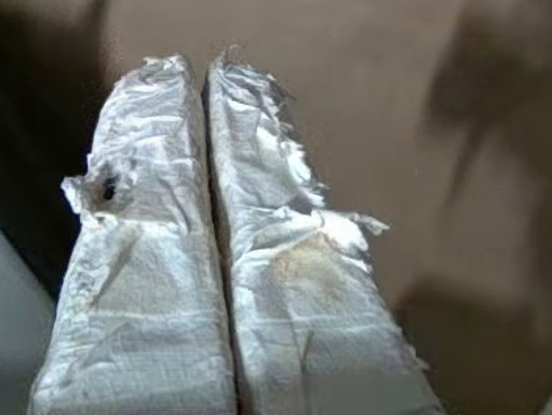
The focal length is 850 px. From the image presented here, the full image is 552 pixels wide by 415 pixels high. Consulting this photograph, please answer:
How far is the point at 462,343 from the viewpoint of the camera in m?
0.704

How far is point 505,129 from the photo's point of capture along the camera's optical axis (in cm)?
62.8

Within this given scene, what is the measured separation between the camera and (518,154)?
0.633 metres

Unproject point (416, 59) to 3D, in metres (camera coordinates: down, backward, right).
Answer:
(-0.106, -0.618, 0.097)

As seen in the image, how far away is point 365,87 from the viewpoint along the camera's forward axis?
24.88 inches

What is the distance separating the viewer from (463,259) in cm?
67.3

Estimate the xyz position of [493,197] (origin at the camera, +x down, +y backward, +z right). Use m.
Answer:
(-0.009, -0.649, 0.154)

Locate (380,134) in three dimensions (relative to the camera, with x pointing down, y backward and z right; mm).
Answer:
(-55, -644, 75)

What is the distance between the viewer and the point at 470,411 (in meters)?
0.730

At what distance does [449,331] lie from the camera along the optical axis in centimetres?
70.1

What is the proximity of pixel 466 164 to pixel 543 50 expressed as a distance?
0.096 m

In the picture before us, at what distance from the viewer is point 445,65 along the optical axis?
616 millimetres

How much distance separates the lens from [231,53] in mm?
639

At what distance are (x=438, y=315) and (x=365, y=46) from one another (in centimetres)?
22.2
